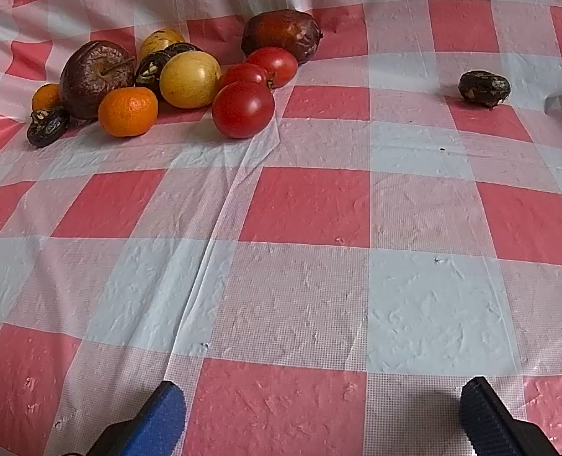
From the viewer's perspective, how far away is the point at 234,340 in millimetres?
133

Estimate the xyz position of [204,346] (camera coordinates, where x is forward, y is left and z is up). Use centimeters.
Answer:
(13.2, 2.8, -4.2)

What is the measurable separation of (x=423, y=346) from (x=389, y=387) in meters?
0.021

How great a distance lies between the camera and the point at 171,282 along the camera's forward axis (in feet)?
0.510

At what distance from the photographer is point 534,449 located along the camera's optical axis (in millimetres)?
61

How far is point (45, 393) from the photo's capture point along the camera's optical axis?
12.2cm

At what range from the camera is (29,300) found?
15.8 cm

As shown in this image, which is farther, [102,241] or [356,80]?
[356,80]

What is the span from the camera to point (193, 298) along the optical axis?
148 millimetres

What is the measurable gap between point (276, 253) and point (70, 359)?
9.8 centimetres

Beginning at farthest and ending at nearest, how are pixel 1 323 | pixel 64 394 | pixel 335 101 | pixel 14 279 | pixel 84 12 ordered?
pixel 84 12 > pixel 335 101 > pixel 14 279 > pixel 1 323 > pixel 64 394

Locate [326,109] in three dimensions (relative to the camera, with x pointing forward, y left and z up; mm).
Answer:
(250, -29, 81)

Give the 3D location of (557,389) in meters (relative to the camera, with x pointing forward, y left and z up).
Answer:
(0.101, -0.099, -0.055)

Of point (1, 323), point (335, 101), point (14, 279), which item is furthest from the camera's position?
point (335, 101)

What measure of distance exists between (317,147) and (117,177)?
4.77 inches

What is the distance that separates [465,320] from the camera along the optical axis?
128 millimetres

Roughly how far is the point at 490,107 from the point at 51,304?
0.309 meters

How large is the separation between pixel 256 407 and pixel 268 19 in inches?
11.22

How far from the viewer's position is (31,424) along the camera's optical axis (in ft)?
0.369

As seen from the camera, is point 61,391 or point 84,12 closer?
point 61,391

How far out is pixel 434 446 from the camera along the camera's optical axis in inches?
3.81

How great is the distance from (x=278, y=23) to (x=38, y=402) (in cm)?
29.6
